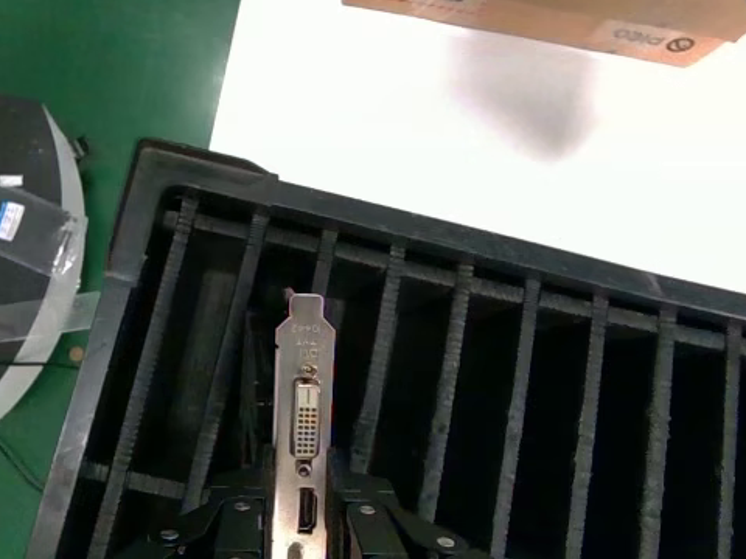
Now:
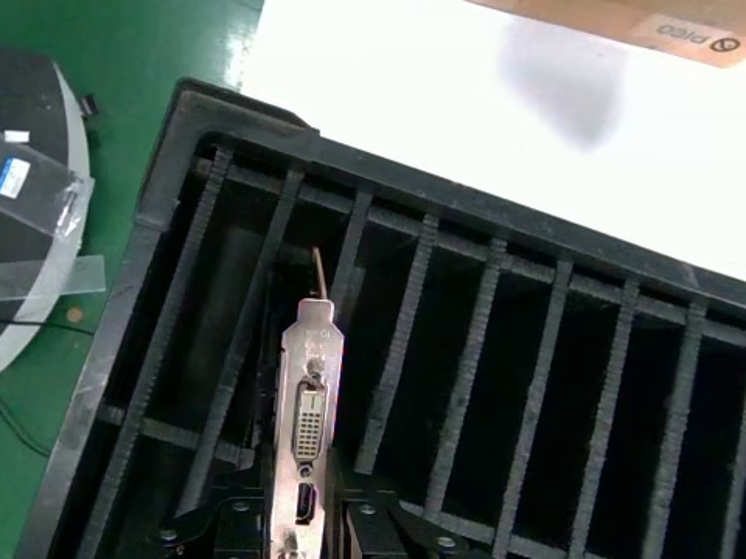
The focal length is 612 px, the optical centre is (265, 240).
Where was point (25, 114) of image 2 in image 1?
[18, 158]
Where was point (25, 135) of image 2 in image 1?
[19, 179]
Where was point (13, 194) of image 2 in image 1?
[9, 237]
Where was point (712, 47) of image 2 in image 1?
[668, 47]
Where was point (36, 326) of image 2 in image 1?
[39, 366]
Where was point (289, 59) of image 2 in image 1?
[260, 86]
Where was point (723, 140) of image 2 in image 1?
[689, 136]
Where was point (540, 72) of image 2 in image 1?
[504, 82]
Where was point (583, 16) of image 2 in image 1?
[541, 26]
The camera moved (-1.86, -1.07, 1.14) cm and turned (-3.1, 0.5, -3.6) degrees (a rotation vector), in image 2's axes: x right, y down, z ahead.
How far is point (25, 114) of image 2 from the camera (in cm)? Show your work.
In image 1: (18, 158)
Lens distortion: small
Corrected for the turn = (18, 158) rotated by (3.1, -0.5, 3.6) degrees = (16, 108)
Parallax in x = 16 - 25 = -9 px, too small to triangulate
Estimated depth ~ 88.8 cm
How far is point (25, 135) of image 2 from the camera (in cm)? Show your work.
In image 1: (19, 179)
Lens distortion: small
Corrected for the turn = (19, 179) rotated by (3.1, -0.5, 3.6) degrees = (16, 129)
Parallax in x = 16 - 25 = -9 px, too small to triangulate
Estimated depth ~ 88.4 cm
